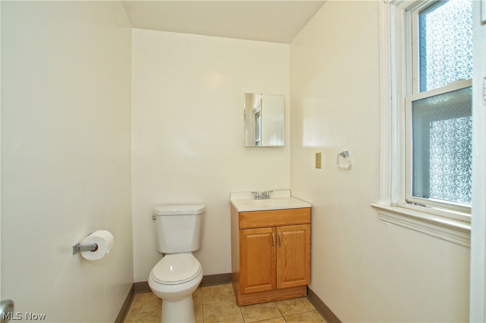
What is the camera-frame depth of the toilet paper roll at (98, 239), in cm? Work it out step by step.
Edges: (80, 243), (113, 243)
True span across the view ≈ 16.3 cm
Span in the image = 113 - 80 = 33 px
Focal length ≈ 220 px
Distance from the camera = focal length × true span / span in the image = 220 × 16.3 / 33 = 108.7 cm
